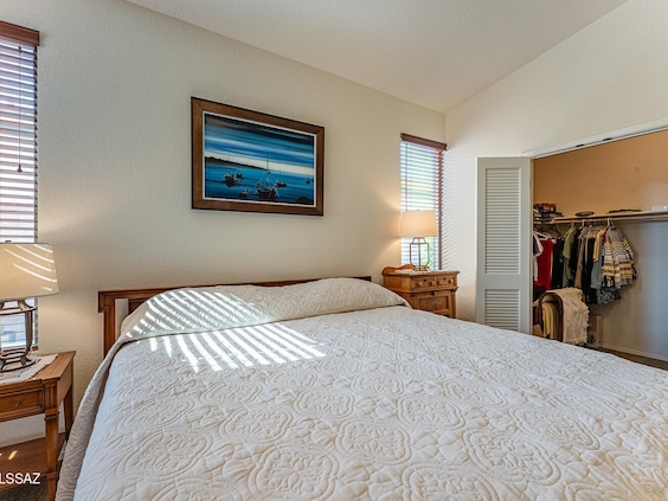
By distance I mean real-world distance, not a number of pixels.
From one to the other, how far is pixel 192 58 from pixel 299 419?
240cm

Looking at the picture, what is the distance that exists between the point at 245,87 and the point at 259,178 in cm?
68

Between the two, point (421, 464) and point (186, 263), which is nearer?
point (421, 464)

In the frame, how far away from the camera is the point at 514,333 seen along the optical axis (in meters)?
1.84

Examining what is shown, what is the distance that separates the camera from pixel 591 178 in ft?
13.6

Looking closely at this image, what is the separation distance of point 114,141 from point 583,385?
2.57m

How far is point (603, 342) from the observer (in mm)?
3983

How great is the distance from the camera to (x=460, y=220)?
11.9 ft

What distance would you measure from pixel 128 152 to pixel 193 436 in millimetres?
1892

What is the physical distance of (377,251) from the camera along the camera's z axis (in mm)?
3233

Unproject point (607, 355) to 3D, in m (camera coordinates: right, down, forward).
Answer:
(1.13, 0.44, 1.44)

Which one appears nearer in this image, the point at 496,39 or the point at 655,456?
the point at 655,456

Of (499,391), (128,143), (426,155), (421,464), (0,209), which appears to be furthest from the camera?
(426,155)

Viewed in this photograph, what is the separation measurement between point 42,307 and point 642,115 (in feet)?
13.1

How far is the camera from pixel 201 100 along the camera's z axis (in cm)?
224

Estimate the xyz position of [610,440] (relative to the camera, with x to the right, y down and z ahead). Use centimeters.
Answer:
(64, 44, 81)

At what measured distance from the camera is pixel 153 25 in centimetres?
210

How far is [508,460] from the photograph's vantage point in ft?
2.34

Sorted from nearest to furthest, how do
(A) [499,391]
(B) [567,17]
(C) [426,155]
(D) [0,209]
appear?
(A) [499,391], (D) [0,209], (B) [567,17], (C) [426,155]

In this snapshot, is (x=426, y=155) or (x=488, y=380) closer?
(x=488, y=380)

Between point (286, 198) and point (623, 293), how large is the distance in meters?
3.89

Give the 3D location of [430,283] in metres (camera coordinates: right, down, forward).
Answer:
(0.86, 0.30, 3.03)

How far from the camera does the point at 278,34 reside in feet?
7.83
